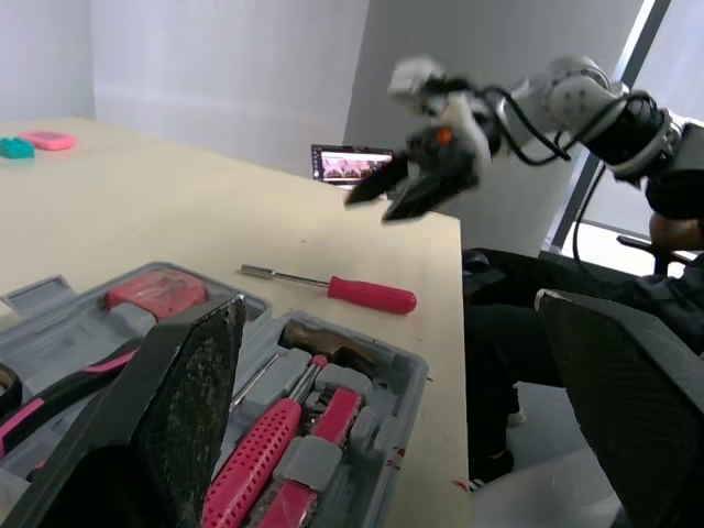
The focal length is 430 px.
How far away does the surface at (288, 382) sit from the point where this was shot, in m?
The z-distance from the camera to the surface at (288, 382) is 0.268 m.
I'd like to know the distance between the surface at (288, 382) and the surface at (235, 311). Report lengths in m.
The vector from the surface at (288, 382) to the surface at (235, 311) has a length of 0.182 m.
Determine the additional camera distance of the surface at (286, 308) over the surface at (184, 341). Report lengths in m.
Behind the surface at (184, 341), at a greater camera distance, sits the surface at (286, 308), by 0.303 m.
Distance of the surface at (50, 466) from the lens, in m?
The surface at (50, 466) has a depth from the camera of 0.054 m.
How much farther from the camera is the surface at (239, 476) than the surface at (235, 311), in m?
In this image, the surface at (239, 476) is behind the surface at (235, 311) by roughly 0.104 m.
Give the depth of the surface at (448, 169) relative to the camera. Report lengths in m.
The surface at (448, 169) lies at roughly 0.351 m from the camera.
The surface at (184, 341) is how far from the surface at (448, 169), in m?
The real-world distance between the surface at (448, 169) and the surface at (184, 341) is approximately 0.312 m.
